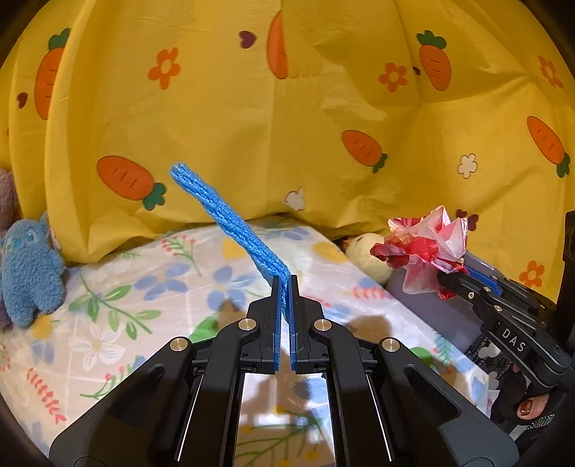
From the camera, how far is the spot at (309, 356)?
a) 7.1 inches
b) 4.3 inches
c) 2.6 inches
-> c)
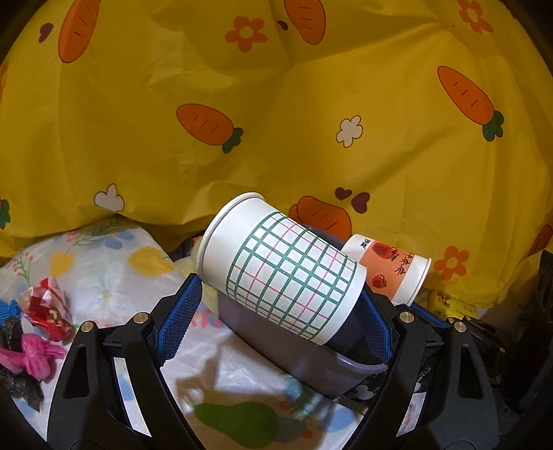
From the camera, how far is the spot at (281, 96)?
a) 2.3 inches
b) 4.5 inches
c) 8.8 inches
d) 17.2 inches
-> d)
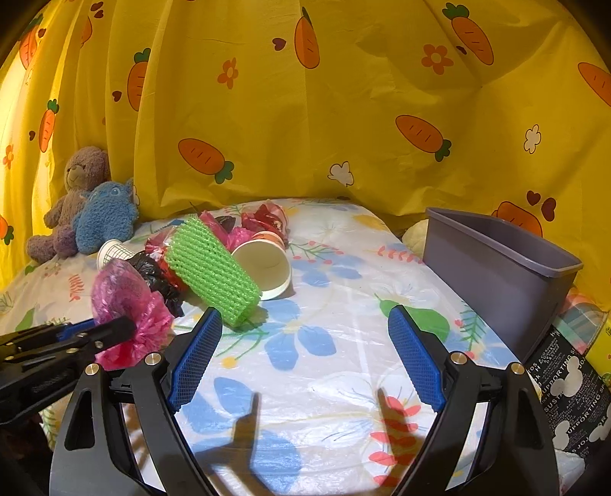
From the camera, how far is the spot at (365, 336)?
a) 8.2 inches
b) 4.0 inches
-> a)
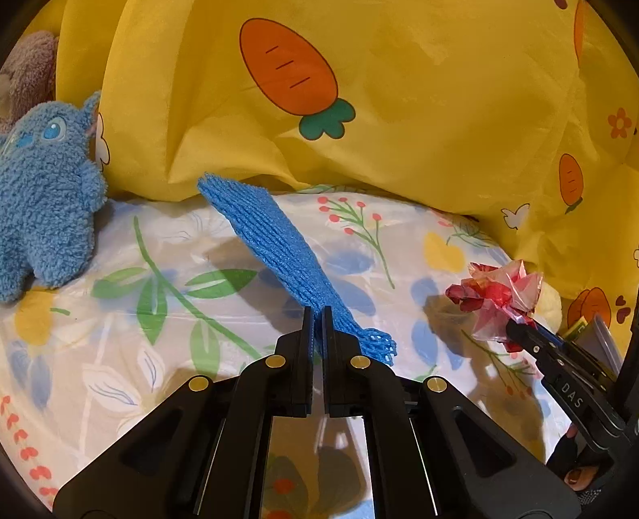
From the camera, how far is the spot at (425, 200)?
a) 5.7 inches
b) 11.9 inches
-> b)
